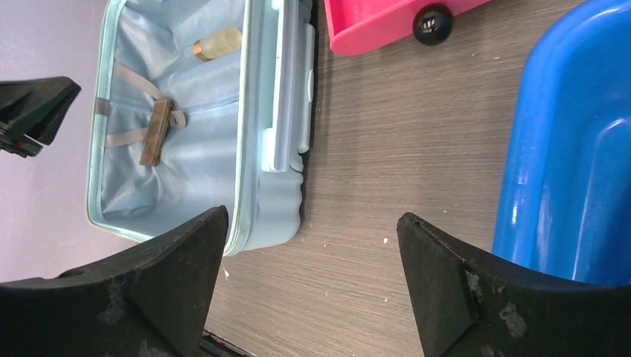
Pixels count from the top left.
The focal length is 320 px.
Question: Must the jaws be moved left so they line up with the luggage seen at <228, 103>? Yes or no?
Answer: Yes

Question: Forward gap along the gripper's pointing direction between gripper tips and the blue tub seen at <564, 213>, in m?
Answer: 0.053 metres

Question: With 0.17 metres more along my pointing direction, would I still be short of the luggage seen at <228, 103>? Yes or no?
Answer: Yes

Question: How far away from the viewer does the black knob sit, in m?
Answer: 0.236 metres

